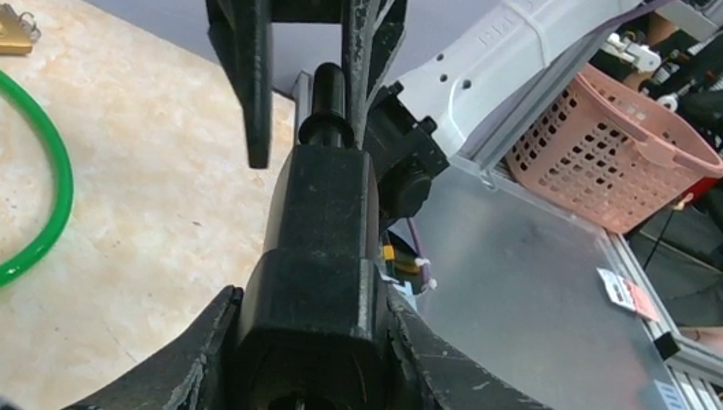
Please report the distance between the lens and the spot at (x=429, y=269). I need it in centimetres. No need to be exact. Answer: about 62 centimetres
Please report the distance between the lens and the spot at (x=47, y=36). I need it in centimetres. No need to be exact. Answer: about 56 centimetres
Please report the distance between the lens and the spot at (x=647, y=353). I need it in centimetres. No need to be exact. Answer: about 75 centimetres
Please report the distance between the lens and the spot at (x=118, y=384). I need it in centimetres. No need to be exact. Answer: about 8 centimetres
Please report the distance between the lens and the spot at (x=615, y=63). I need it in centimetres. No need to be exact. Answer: about 130 centimetres
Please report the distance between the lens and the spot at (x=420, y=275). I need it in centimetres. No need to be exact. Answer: about 60 centimetres
